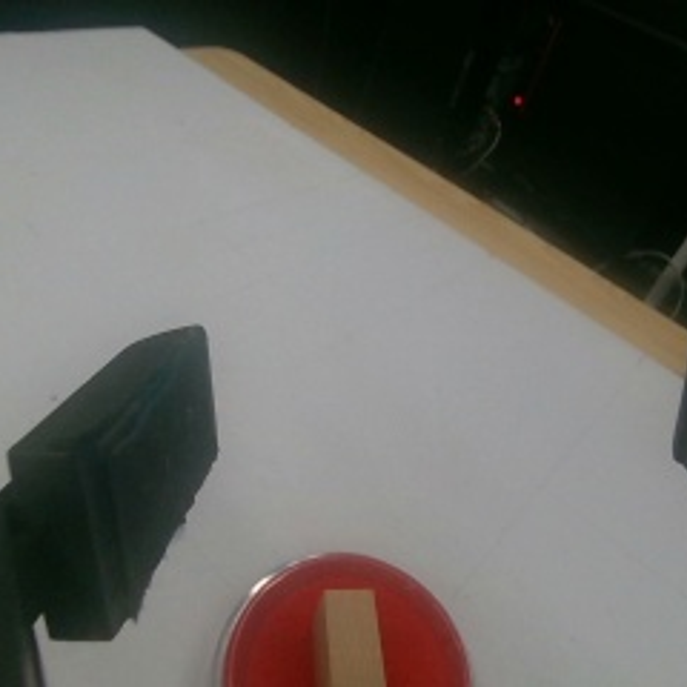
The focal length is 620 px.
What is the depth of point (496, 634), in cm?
22.4
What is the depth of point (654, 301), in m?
1.613
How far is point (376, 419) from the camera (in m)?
0.285
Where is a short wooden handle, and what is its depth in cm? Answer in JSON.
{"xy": [347, 639], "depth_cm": 16.8}
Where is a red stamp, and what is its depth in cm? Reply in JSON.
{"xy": [284, 645], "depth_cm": 18.7}
